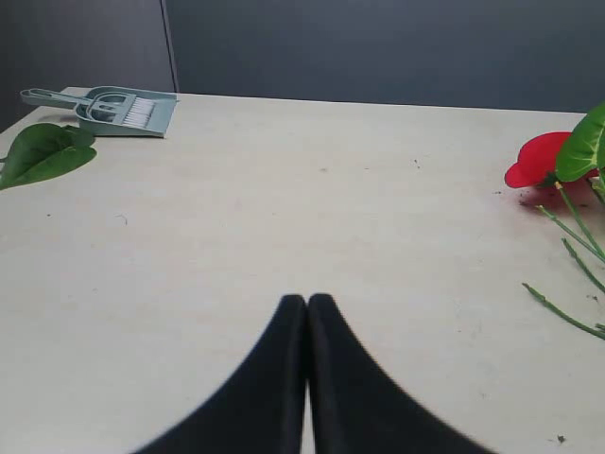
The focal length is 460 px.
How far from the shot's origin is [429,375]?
11.69 inches

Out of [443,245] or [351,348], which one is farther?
[443,245]

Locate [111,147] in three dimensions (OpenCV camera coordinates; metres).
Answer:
(-0.219, -0.068, 0.539)

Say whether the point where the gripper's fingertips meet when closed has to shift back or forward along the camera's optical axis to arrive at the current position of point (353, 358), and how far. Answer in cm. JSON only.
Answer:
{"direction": "back", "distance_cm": 3.5}

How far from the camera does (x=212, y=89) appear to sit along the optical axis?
889 millimetres

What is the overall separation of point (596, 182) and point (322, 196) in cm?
23.6

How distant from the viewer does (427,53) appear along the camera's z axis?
806mm

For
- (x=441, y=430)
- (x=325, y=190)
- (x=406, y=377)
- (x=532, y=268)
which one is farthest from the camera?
(x=325, y=190)

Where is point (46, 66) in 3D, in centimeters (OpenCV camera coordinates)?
(-44.4, -24.3, 82.1)

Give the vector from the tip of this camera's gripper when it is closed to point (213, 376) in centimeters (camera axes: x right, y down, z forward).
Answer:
(-5.7, 7.5, 17.4)

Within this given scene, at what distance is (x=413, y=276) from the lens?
371mm

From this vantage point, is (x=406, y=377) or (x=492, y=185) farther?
(x=492, y=185)

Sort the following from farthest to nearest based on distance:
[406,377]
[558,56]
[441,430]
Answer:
[558,56], [406,377], [441,430]

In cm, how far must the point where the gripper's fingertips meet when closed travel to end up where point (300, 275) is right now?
25.0

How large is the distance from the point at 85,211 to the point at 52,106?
0.244 m

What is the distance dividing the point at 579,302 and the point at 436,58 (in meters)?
0.563

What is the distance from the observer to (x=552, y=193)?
46.9 cm

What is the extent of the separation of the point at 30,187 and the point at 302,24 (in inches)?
20.56

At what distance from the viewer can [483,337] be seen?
1.059 feet

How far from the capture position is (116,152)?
0.529m

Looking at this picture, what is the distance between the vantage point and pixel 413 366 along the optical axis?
30.3 centimetres

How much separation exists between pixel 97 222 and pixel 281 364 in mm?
383

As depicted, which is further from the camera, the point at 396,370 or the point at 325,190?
the point at 325,190

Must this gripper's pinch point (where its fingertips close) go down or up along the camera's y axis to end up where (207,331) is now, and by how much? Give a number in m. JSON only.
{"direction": "down", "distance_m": 0.055}

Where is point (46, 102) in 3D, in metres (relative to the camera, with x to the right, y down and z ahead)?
(-0.323, -0.131, 0.597)

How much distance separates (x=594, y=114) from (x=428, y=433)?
15.94 inches

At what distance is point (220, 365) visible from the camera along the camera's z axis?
0.985 feet
